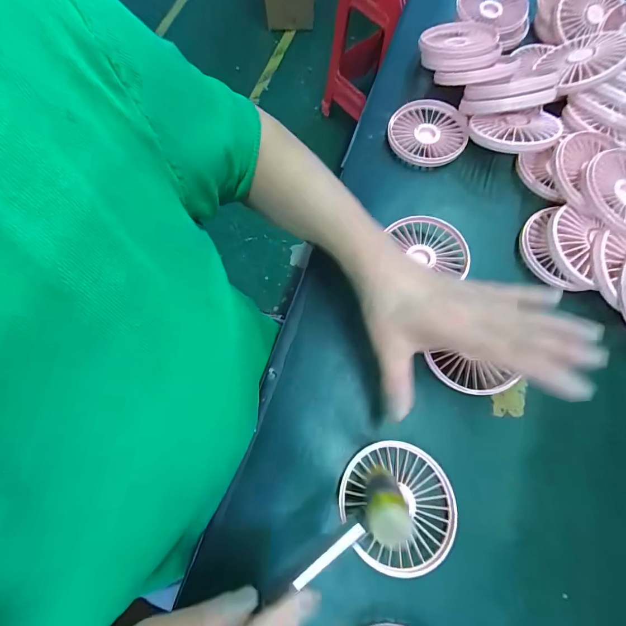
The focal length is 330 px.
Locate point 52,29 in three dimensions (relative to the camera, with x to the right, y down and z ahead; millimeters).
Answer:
(-100, -108, 126)

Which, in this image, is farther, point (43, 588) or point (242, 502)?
point (242, 502)

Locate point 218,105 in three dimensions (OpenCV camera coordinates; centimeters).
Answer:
(-6.7, -14.7, 23.2)

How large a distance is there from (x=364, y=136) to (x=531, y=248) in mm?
224

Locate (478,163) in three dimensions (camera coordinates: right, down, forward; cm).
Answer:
(18.7, -16.8, 37.0)

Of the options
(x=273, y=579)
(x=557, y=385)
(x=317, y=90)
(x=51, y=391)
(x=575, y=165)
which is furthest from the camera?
(x=317, y=90)

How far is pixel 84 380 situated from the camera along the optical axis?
156mm

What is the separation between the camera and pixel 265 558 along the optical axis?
0.247m

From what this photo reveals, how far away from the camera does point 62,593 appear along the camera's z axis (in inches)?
6.60

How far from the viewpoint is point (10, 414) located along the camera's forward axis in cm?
13.3

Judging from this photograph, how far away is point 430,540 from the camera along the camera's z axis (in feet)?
0.818

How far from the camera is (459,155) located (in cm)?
37.2

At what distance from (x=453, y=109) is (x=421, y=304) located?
0.951 feet

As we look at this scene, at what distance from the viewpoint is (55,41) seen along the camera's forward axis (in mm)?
127

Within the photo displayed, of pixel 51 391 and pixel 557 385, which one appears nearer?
pixel 51 391

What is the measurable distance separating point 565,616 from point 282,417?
25.2cm

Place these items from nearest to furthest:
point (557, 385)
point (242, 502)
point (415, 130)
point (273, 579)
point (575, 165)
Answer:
1. point (557, 385)
2. point (273, 579)
3. point (242, 502)
4. point (575, 165)
5. point (415, 130)

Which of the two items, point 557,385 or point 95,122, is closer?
point 95,122

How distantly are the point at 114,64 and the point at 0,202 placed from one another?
8.1 centimetres

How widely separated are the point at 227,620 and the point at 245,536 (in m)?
0.062

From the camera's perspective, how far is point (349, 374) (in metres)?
0.321

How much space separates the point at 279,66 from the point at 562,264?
160.2 centimetres

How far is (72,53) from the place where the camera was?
0.133 meters
